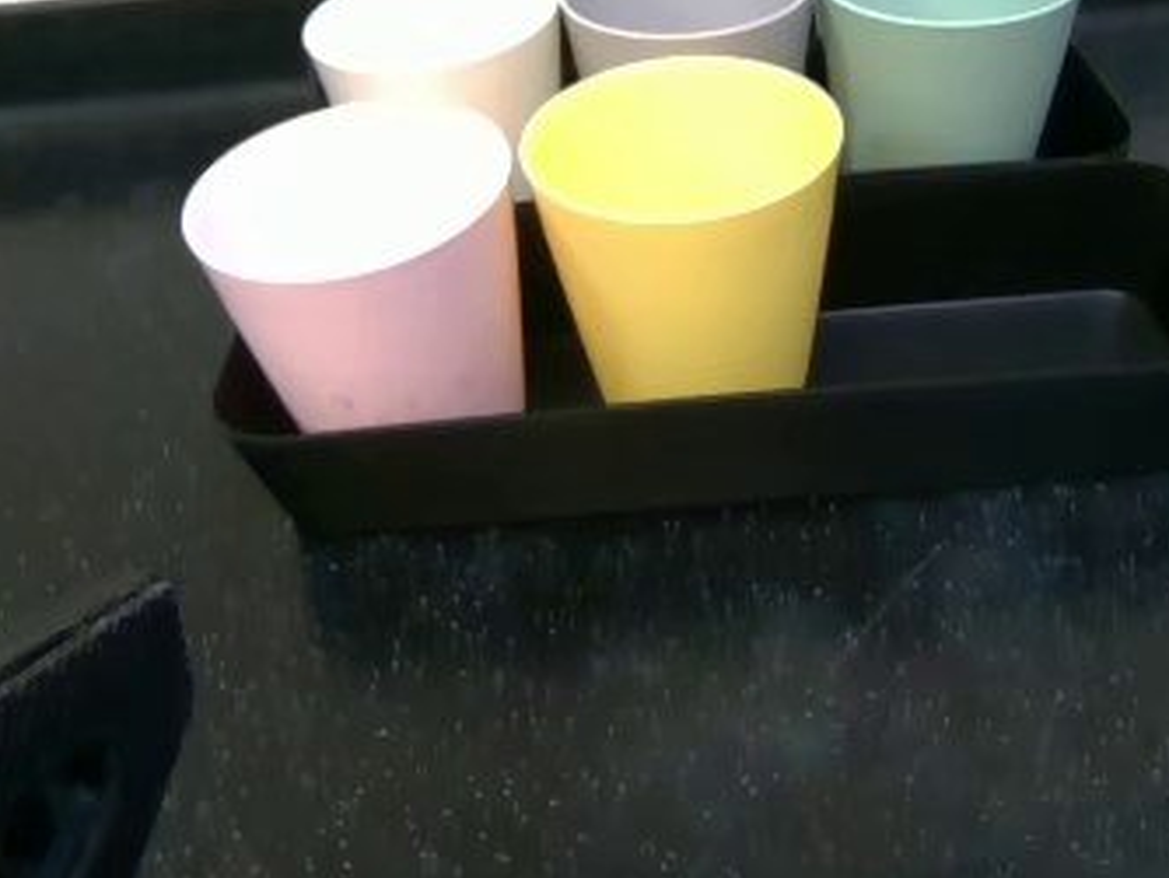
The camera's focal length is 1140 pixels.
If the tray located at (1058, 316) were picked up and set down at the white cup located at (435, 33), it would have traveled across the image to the left.
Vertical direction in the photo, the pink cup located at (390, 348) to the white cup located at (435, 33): up.
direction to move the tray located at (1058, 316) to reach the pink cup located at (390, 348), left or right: left
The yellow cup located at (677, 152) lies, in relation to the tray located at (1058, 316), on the left side of it in the image.
